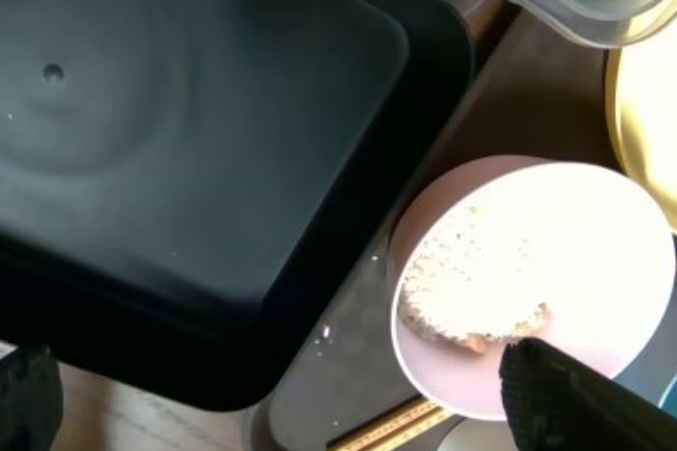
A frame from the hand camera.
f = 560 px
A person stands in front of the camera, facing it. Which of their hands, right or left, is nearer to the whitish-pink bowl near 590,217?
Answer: left
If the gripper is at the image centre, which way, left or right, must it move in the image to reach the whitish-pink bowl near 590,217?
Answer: right
